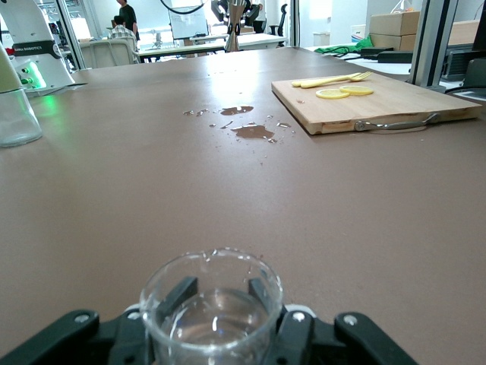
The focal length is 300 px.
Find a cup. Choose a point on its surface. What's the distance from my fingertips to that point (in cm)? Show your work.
Where the fingertips would meet: pixel (225, 291), depth ≈ 16.4 cm
Cup: pixel (211, 303), depth ≈ 14.2 cm
Forward = object depth − fingertip depth = 14.2 − 16.4 = -2.2 cm
Right of the fingertips ≈ -0.5 cm
Down from the fingertips ≈ -0.2 cm
Distance = √(forward² + right² + down²) = √((-2.2)² + (-0.5)² + (-0.2)²) = 2.3 cm
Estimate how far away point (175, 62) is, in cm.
142.1
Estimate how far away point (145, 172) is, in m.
0.343
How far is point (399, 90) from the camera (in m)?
0.514
